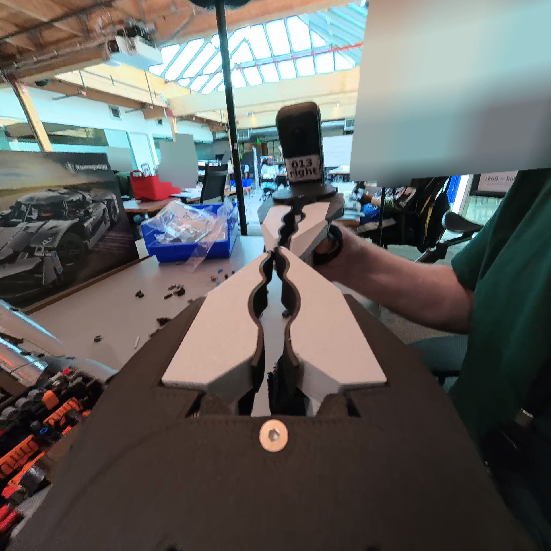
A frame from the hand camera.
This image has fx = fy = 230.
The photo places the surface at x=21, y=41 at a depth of 3.96 metres.
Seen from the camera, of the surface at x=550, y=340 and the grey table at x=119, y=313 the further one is the grey table at x=119, y=313.
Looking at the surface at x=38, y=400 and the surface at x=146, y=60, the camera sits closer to the surface at x=38, y=400.
